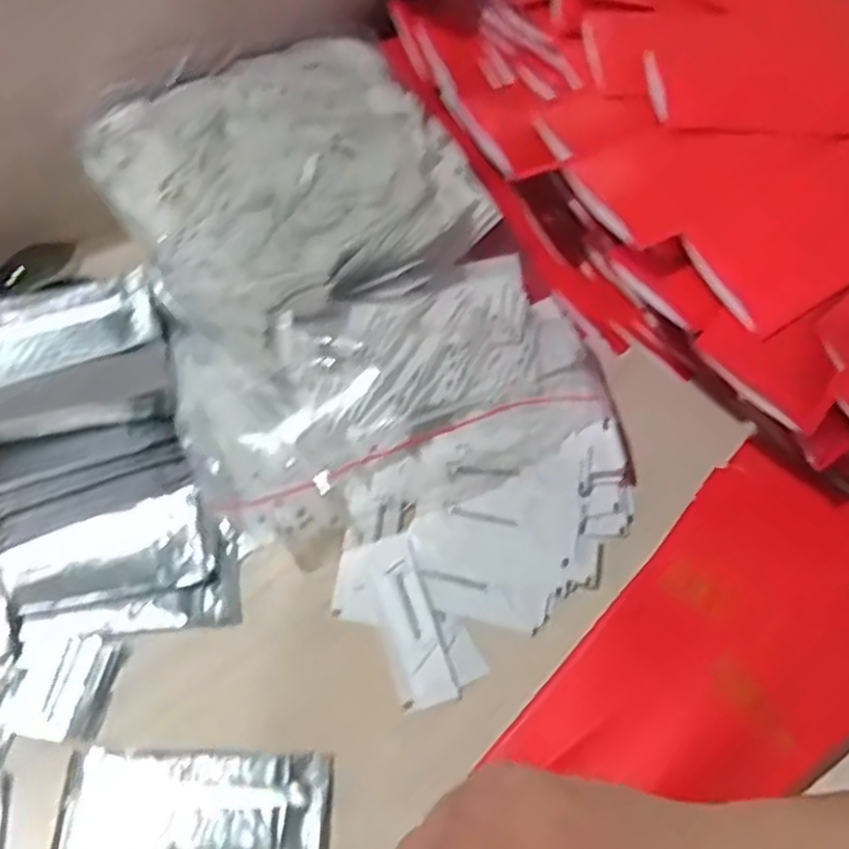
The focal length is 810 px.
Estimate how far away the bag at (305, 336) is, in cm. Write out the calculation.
Endpoints: (237, 60), (433, 509)
Actual size: about 31.3 cm
Size in pixels = sqrt((433 - 237)^2 + (509 - 60)^2) = 490 px
Distance = focal length * actual size / size in pixels = 810 * 31.3 / 490 = 51.7 cm
